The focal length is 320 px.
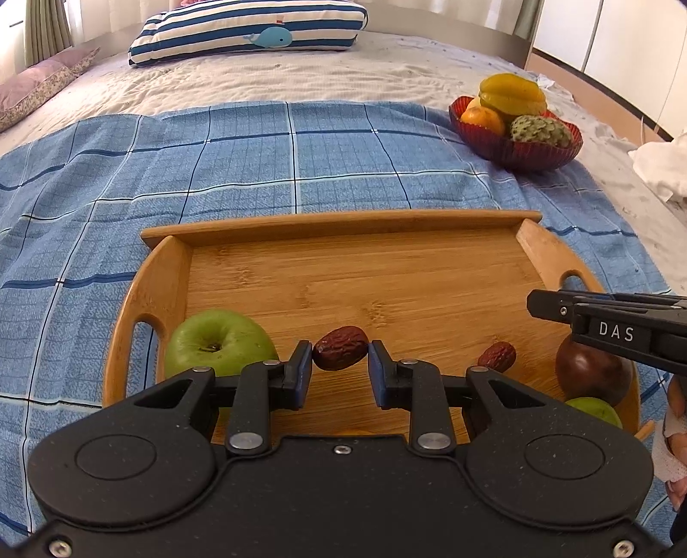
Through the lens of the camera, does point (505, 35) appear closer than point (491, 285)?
No

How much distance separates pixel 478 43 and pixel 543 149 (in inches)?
53.60

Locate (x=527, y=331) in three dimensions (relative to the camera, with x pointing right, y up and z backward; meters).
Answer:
(0.143, -0.047, -0.215)

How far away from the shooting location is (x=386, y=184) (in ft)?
1.05

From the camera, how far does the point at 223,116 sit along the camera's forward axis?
380 millimetres

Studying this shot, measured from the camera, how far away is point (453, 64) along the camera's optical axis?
0.82m

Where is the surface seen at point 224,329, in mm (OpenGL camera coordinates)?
(-54, -27, -138)

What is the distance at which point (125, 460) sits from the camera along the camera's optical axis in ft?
0.15

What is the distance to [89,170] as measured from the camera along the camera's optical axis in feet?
0.95

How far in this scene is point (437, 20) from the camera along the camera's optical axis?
1.10m

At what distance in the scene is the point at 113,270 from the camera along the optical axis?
0.21m

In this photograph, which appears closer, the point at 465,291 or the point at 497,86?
the point at 465,291

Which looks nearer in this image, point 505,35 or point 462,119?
point 462,119

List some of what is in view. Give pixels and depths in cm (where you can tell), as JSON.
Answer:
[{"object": "dark round fruit", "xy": [592, 371], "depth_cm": 14.7}, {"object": "wooden tray", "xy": [386, 266], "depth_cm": 24.1}, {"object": "small green fruit", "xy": [594, 409]}, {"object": "loose date", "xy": [498, 356], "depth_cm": 18.1}, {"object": "striped pillow", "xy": [253, 30], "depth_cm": 66.5}, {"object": "white cloth", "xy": [661, 163]}]

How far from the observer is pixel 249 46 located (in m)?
0.70

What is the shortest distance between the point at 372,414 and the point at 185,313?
0.14m

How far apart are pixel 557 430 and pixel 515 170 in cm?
42.0

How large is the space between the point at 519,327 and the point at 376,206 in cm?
16.7
